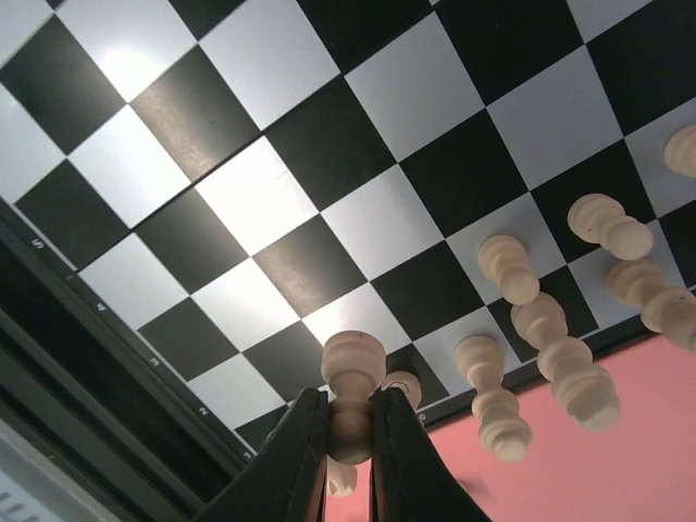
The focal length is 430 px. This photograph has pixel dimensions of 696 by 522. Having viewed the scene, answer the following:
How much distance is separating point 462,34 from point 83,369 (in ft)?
0.741

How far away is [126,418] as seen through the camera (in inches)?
8.85

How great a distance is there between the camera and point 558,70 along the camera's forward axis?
0.412 ft

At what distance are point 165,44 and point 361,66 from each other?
6.1cm

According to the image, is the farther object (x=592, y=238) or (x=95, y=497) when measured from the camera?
(x=95, y=497)

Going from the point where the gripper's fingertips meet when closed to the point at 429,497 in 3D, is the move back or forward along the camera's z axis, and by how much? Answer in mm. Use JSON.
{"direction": "back", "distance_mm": 42}

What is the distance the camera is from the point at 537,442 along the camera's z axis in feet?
0.664

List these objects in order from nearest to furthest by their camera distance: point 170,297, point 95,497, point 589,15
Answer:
point 589,15, point 170,297, point 95,497

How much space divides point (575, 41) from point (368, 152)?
68 millimetres

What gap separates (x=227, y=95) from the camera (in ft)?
0.442

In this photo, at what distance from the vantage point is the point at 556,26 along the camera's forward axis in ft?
0.397

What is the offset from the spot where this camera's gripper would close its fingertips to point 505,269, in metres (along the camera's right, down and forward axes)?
(0.048, -0.031, 0.037)

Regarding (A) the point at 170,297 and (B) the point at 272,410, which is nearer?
(A) the point at 170,297

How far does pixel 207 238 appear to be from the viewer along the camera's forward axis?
0.511 ft

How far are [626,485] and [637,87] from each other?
0.631 feet

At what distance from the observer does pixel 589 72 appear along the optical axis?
12.5 cm

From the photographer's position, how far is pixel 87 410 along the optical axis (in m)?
0.223

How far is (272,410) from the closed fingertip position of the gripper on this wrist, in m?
0.105

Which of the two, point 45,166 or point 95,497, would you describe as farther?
point 95,497

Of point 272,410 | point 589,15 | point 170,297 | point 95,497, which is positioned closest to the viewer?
point 589,15

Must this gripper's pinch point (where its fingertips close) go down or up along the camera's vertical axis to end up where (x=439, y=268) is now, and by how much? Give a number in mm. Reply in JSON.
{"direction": "up", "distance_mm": 31}

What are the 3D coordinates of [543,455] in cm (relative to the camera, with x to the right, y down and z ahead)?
(9.5, 9.5, 20.6)

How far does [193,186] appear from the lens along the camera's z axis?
148mm

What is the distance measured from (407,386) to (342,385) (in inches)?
3.10

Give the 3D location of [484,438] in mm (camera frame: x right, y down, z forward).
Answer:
(41, 54, 128)

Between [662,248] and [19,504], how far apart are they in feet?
1.164

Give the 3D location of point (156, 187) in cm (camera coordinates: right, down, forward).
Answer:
(-6.8, -2.6, 14.9)
